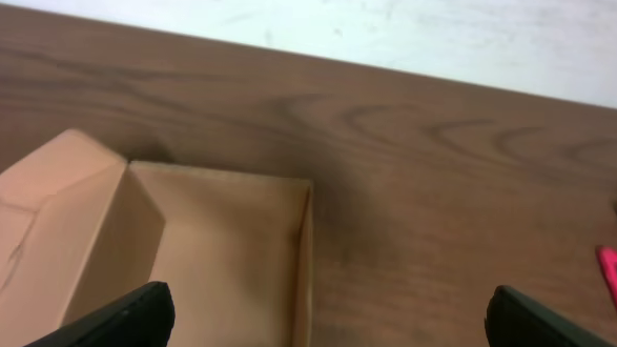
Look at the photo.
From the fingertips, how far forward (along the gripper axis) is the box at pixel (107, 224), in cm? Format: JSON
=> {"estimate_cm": 11.9}
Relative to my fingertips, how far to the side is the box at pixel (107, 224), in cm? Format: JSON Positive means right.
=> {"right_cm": -14.6}
